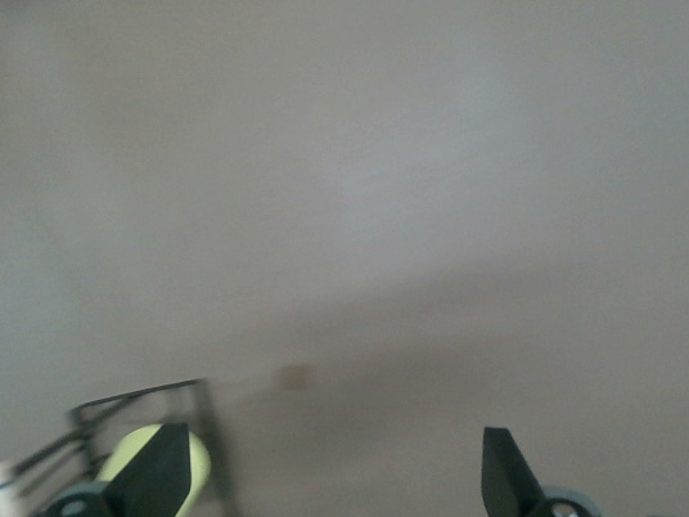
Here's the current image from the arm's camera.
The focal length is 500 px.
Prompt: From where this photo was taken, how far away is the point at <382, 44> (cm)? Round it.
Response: About 44 centimeters.

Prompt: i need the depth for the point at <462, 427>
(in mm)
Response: About 453 millimeters.

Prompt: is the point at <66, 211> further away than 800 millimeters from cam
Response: No.

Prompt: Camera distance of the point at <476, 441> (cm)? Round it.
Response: Somewhere near 45 centimeters.

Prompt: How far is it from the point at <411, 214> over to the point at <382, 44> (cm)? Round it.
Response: The distance is about 15 centimeters.

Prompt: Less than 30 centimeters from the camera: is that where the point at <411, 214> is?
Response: No.

